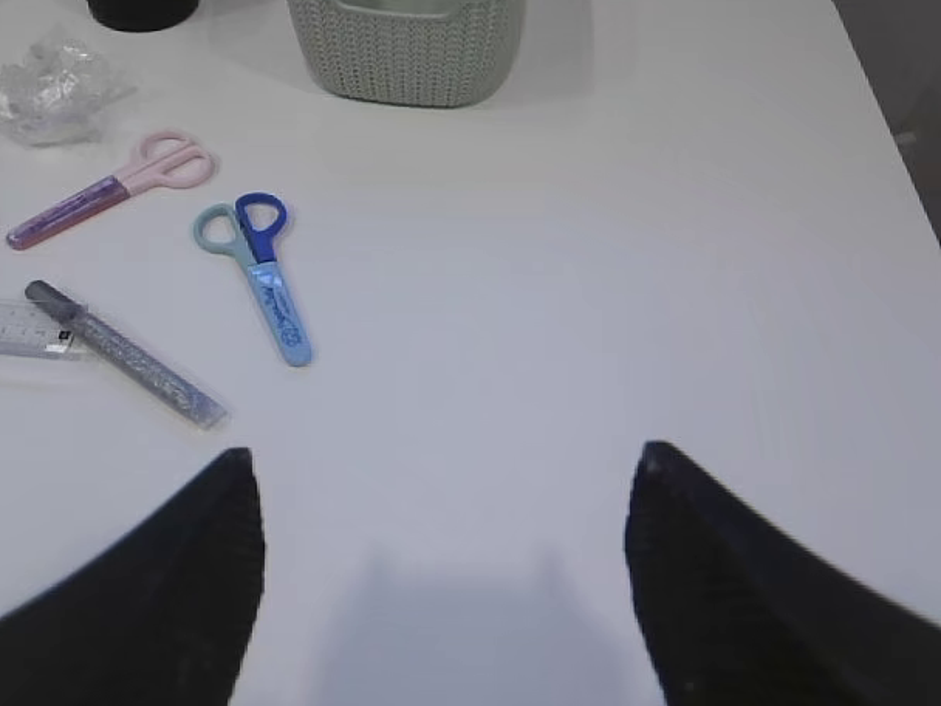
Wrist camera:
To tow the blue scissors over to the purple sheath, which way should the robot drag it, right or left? left
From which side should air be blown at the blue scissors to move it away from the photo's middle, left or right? right
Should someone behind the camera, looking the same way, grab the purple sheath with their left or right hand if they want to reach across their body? right
